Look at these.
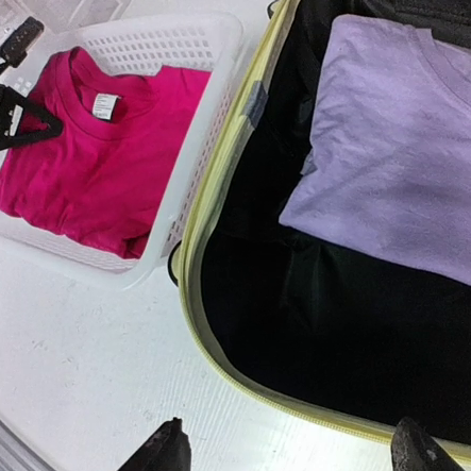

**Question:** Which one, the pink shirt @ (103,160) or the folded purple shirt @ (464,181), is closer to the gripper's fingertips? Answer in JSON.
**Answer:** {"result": "folded purple shirt"}

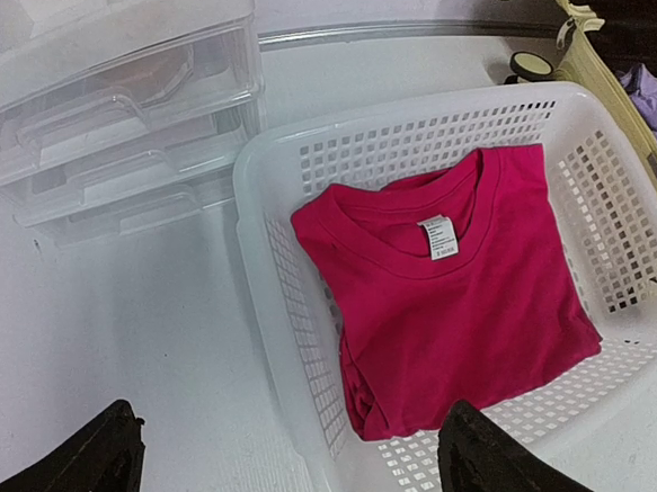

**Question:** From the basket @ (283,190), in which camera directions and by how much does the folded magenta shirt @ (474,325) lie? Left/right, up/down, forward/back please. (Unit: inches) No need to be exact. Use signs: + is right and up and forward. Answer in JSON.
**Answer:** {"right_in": 6, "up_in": -4, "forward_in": 0}

